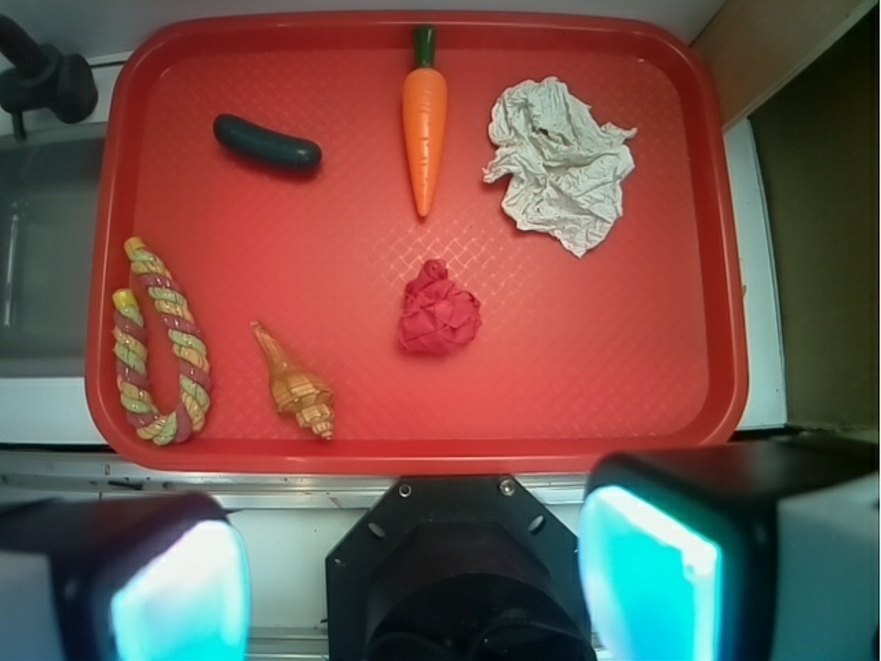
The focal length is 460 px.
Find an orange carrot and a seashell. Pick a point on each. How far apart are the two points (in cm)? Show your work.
Orange carrot: at (423, 124), depth ~ 26.8 cm
Seashell: at (295, 382), depth ~ 24.6 cm
Offset across the image ~ 16.7 cm
Depth offset = 26.8 - 24.6 = 2.2 cm
Straight-line distance = sqrt(offset across the image**2 + depth offset**2) = sqrt(16.7**2 + 2.2**2) = 16.8 cm
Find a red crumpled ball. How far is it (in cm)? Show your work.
Pixel: (441, 309)
Edge pixels: (402, 307), (479, 307)
Apparent size = 479 - 402 = 77 px
Physical size ~ 4.2 cm
Distance = focal length * physical size / apparent size = 460 * 4.2 / 77 = 25.1 cm
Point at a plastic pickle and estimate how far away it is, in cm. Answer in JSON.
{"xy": [267, 143], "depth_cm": 26.7}
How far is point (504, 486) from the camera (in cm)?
25.3
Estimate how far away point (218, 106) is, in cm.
28.7
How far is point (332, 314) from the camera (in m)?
0.274
